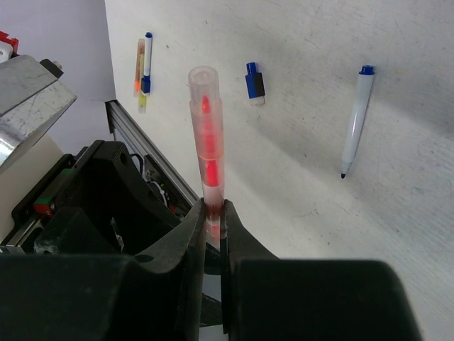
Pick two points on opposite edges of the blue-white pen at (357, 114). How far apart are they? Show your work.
Real size ≈ 8.7 cm
Edge pixels: (344, 177), (368, 65)
Size in pixels = √((368 − 344)² + (177 − 65)²) = 115 px
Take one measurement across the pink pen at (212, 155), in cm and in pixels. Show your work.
Real size ≈ 1.0 cm
Edge pixels: (198, 156), (223, 155)
Size in pixels = √((223 − 198)² + (156 − 155)²) = 25 px
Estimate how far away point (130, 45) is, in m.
0.500
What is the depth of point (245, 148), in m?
0.330
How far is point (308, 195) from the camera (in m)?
0.274
